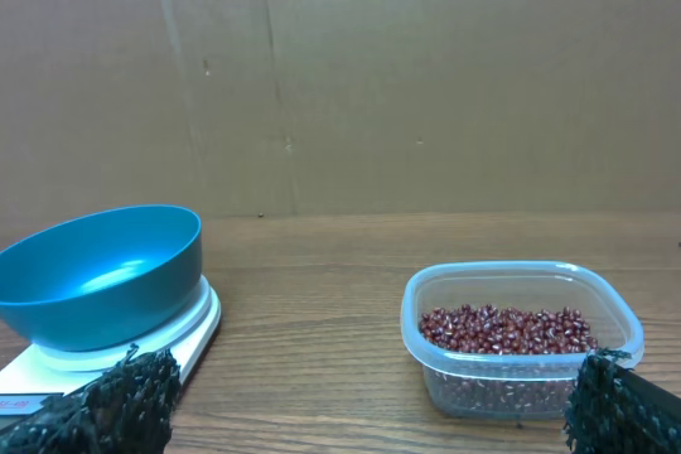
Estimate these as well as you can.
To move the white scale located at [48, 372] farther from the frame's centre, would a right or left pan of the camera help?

right

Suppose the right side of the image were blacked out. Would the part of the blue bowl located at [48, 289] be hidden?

no

